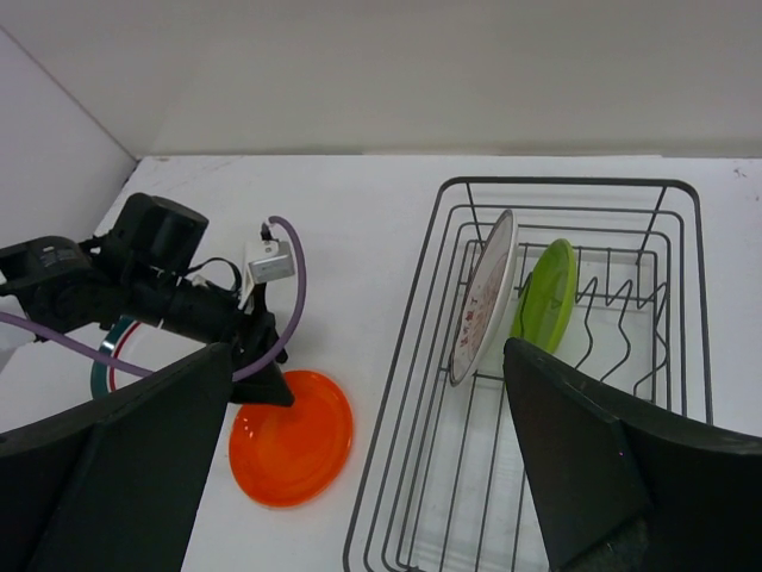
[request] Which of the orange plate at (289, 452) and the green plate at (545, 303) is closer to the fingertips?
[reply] The green plate
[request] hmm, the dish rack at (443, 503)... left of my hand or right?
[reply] Right
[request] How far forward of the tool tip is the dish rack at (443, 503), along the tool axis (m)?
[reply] ~0.053 m
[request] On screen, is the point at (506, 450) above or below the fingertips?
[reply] Below
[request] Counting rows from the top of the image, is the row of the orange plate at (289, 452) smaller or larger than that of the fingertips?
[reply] Larger
